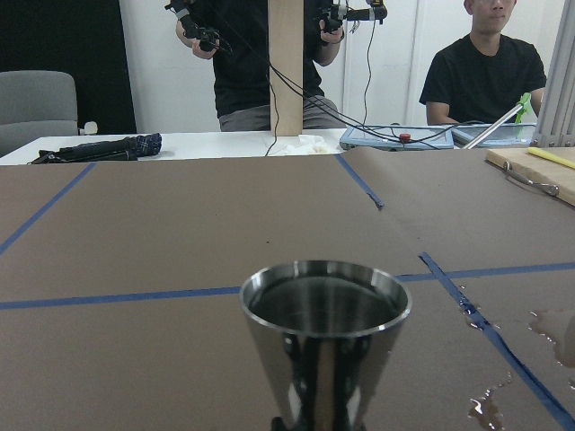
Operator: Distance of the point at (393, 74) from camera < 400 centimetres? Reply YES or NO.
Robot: YES
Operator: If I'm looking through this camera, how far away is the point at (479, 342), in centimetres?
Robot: 28.4
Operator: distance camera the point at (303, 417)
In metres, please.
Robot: 0.156
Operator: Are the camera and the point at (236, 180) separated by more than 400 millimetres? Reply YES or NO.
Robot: YES
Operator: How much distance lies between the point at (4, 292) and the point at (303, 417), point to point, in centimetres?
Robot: 30.4
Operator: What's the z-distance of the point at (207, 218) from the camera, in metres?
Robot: 0.477
